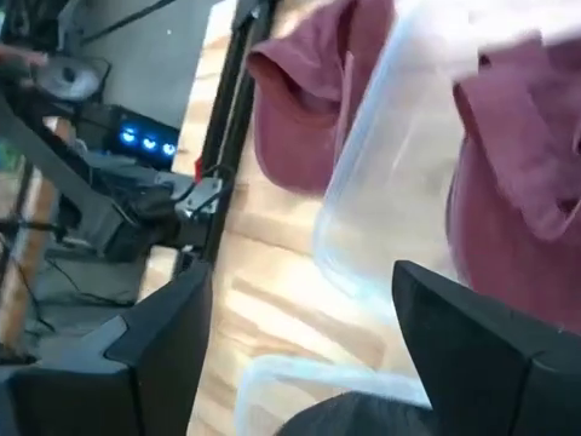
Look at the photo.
The camera sees the hat at pixel (541, 182) at a depth of 23.7 cm.
The distance separating the hat at pixel (541, 182) and point (263, 319) is roughly 33.6 cm.
The distance from the camera to point (183, 285) comes out to 8.9 cm.
Looking at point (306, 271) and point (119, 19), the one further back is point (119, 19).
Point (34, 218) is farther from the camera than point (263, 319) by 79.0 cm.
